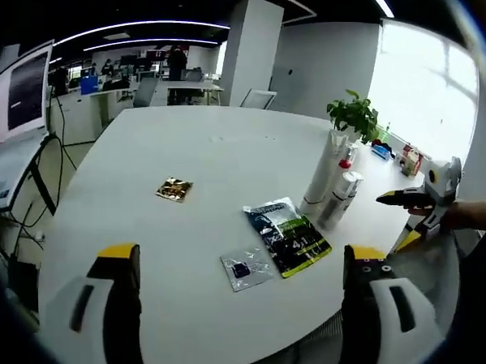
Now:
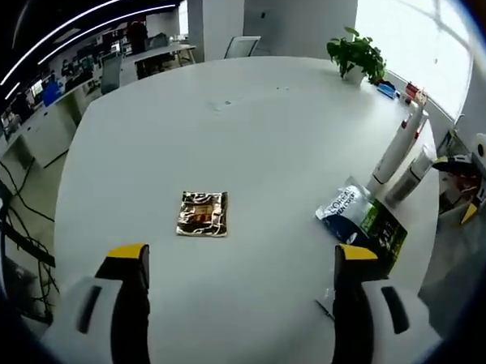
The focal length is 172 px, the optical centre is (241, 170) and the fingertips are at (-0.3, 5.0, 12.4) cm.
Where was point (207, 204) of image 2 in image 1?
[179, 185]
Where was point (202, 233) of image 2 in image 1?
[169, 197]
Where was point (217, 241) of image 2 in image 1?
[176, 204]
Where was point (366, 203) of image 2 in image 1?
[292, 214]
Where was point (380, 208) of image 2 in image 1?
[306, 222]
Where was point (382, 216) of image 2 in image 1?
[305, 227]
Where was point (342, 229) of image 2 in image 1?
[261, 223]
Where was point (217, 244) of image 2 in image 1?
[174, 204]
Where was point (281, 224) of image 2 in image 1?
[218, 207]
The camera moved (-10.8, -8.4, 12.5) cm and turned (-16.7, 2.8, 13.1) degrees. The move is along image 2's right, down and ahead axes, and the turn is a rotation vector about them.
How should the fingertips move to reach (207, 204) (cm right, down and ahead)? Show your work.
Same point in image 1: (179, 185)
Lens distortion: small
Without the rotation = (179, 185) rotated by (16.7, -2.8, -13.1) degrees = (168, 150)
Disparity in y = 150 - 204 = -54 px
Pixels from centre = 150 - 170 = -20 px
Depth = (focal length × move down - pixels from centre × move ahead) / disparity = (172 × (-8.4) - (-20) × 12.5) / (-54) = (-1444.8 - (-250)) / (-54) = -1194.8 / (-54) = 22.1 cm
Right of the camera ≈ -4.5 cm
Down from the camera ≈ 4.5 cm
From the fingertips = (right, down, depth) - fingertips = (-4.5, 4.5, 22.1) - (-0.3, 5.0, 12.4) = (-4.2, -0.5, 9.7) cm
Between the fingers? no
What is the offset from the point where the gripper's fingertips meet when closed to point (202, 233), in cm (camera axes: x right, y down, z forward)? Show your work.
Same point in image 1: (169, 197)
Lens distortion: small
Without the rotation = (169, 197) rotated by (16.7, -2.8, -13.1) degrees = (163, 164)
Disparity in y = 164 - 233 = -69 px
Pixels from centre = 164 - 170 = -6 px
Depth = (focal length × move down - pixels from centre × move ahead) / disparity = (172 × (-8.4) - (-6) × 12.5) / (-69) = (-1444.8 - (-75)) / (-69) = -1369.8 / (-69) = 19.9 cm
Right of the camera ≈ -4.8 cm
Down from the camera ≈ 7.8 cm
From the fingertips = (right, down, depth) - fingertips = (-4.8, 7.8, 19.9) - (-0.3, 5.0, 12.4) = (-4.5, 2.8, 7.5) cm
Between the fingers? no
